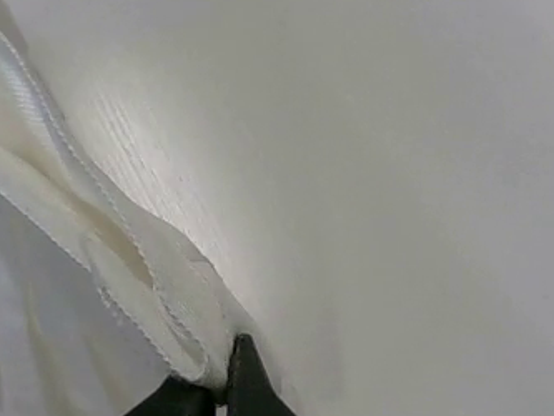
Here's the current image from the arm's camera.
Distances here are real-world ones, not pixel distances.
1. dist pixel (75,346) to pixel (340,248)? Use a full sentence.
Pixel (75,346) and pixel (340,248) sit about 211 mm from each other.
2. Report the point-to-point distance between pixel (395,388) and pixel (286,123). Use a full sentence.
The distance from pixel (395,388) to pixel (286,123) is 222 mm.
3. At what distance from the camera does pixel (75,346) appear? Use a full sentence.
The camera sees pixel (75,346) at a depth of 461 mm.
4. How far apart are pixel (180,25) and pixel (331,300) in real space, point to point? Use a full sentence.
Going straight from pixel (180,25) to pixel (331,300) covers 257 mm.
